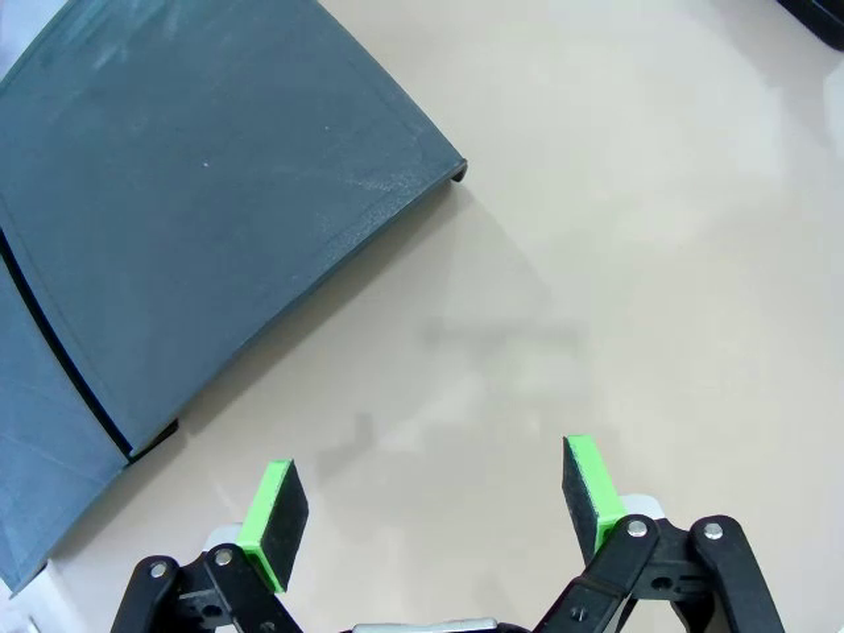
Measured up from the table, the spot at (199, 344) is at 6.4 cm.
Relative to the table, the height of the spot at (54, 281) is 8.5 cm.
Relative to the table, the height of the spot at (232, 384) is 0.0 cm.
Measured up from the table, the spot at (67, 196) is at 9.2 cm.
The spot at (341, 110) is 7.2 cm above the table.
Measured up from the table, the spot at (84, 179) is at 9.2 cm.
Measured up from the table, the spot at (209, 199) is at 7.5 cm.
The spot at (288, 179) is 7.0 cm above the table.
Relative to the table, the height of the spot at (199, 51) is 9.2 cm.
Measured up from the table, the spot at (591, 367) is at 0.0 cm.
